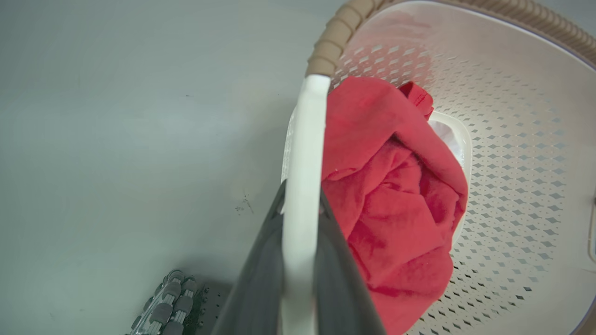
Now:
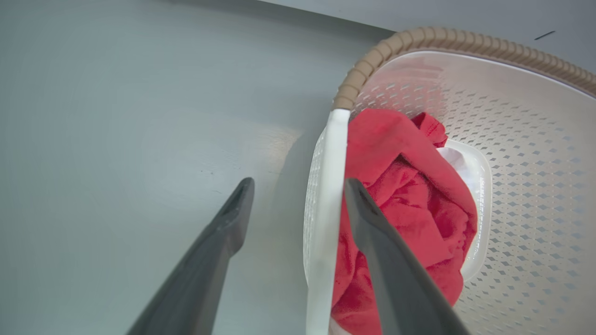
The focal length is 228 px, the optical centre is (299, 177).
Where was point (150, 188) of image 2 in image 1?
[156, 38]
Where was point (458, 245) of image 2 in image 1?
moved
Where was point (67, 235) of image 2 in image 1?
[97, 70]
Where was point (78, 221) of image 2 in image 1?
[105, 60]
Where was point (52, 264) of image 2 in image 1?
[87, 91]
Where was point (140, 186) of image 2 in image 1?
[149, 36]
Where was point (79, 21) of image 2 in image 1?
out of view
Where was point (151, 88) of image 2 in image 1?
out of view
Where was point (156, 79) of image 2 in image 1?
out of view
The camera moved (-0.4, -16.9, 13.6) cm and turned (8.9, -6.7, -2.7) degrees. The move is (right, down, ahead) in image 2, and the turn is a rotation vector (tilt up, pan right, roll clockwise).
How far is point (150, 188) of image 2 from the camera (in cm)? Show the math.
In image 1: (156, 38)
Lens distortion: too large to triangulate
Depth ~ 23.1 cm
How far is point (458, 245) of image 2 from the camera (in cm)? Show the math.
In image 1: it moved, so can't triangulate
Depth ~ 15.8 cm
